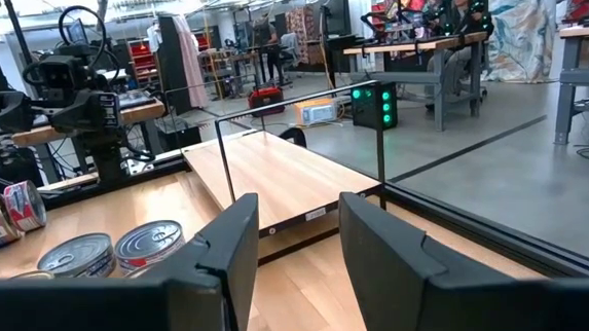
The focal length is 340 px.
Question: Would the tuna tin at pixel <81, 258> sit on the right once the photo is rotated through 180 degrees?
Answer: Yes

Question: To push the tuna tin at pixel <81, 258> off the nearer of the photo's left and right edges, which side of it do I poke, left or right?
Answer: Right

